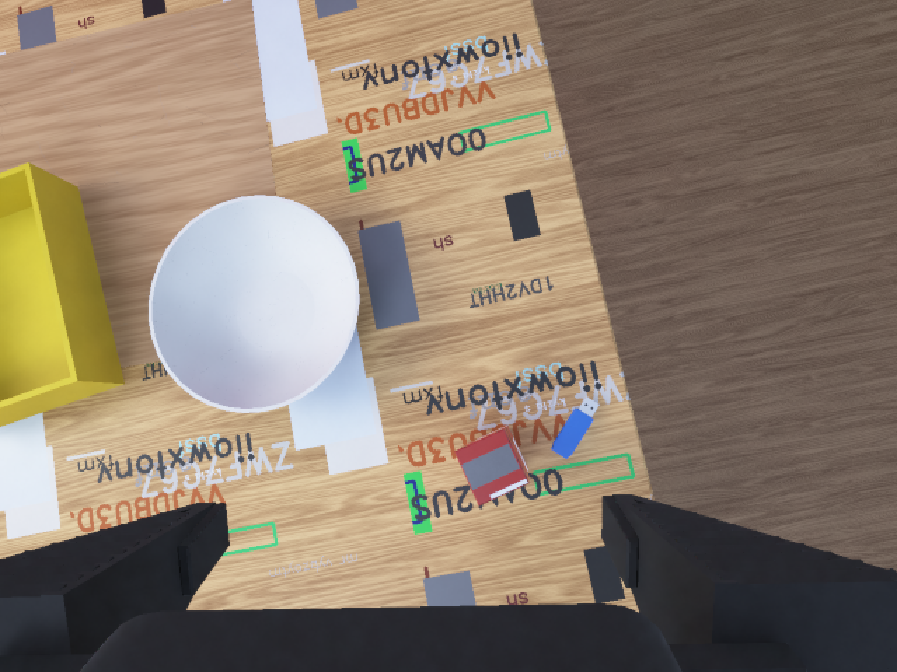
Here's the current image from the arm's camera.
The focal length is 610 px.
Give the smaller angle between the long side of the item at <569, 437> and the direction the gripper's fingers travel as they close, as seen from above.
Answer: approximately 56°
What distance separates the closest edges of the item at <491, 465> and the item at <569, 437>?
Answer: approximately 2 centimeters
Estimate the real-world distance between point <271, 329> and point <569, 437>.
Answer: approximately 26 centimeters
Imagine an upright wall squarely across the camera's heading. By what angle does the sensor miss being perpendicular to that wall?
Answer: approximately 10°
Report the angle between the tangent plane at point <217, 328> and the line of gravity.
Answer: approximately 59°
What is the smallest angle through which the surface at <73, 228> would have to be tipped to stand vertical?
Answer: approximately 0°
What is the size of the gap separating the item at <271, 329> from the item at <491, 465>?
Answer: approximately 11 centimeters
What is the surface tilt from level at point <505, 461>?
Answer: approximately 0°
